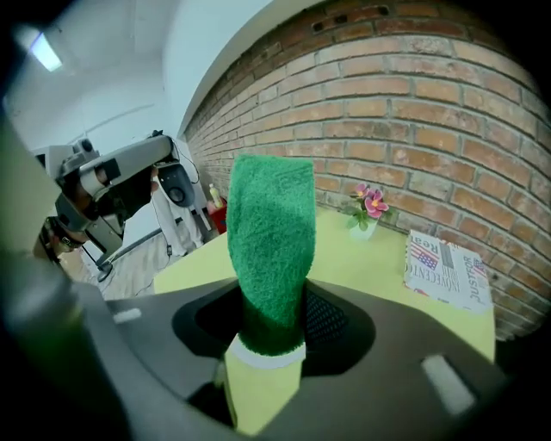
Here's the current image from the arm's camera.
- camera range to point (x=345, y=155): 33.7cm
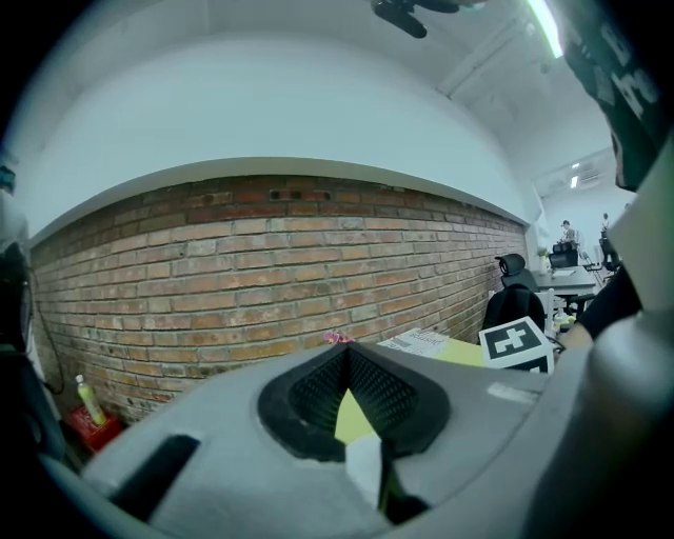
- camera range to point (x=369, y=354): 8.8cm
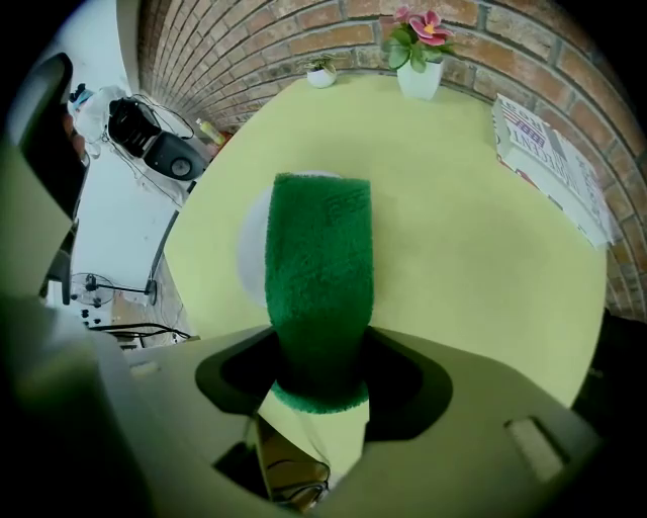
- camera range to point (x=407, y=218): 13.2cm
